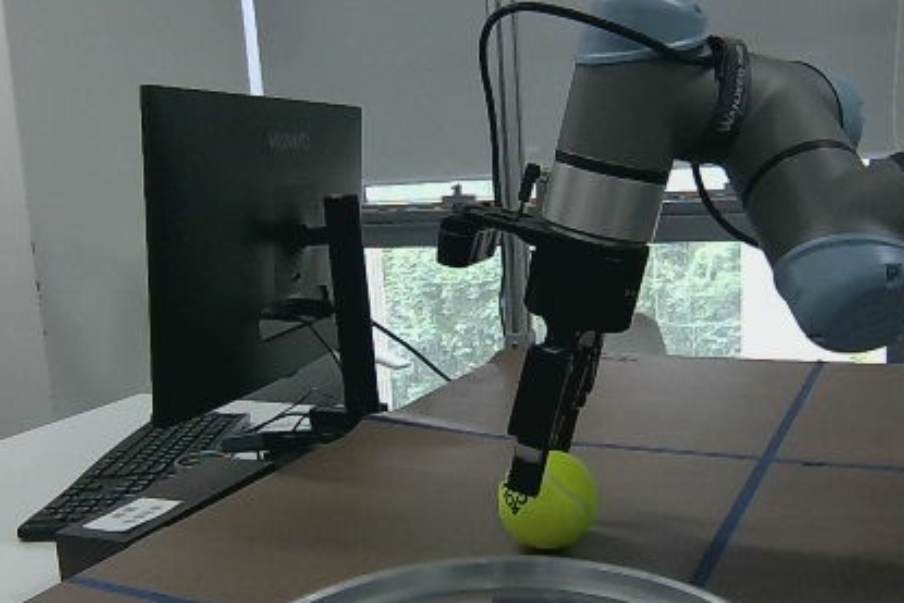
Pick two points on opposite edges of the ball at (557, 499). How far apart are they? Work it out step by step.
Physical size ≈ 6.8 cm
Opposite edges: (509, 531), (593, 477)
Apparent size = √((593 - 509)² + (531 - 477)²) = 100 px
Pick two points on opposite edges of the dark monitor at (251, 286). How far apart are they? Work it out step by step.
Physical size ≈ 31.4 cm
Opposite edges: (251, 96), (251, 395)
Apparent size = 395 - 96 = 299 px
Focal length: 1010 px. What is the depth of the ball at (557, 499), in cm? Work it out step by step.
Distance = focal length · physical size / apparent size = 1010 · 6.8 / 100 = 68.7 cm
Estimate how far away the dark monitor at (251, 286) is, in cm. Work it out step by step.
Distance = focal length · physical size / apparent size = 1010 · 31.4 / 299 = 106.1 cm
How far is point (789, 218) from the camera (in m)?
0.58
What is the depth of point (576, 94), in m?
0.62
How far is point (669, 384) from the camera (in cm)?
112.8
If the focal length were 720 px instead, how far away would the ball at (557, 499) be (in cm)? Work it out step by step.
Distance = focal length · physical size / apparent size = 720 · 6.8 / 100 = 49.0 cm
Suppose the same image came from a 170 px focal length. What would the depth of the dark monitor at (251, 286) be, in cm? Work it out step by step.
Distance = focal length · physical size / apparent size = 170 · 31.4 / 299 = 17.9 cm
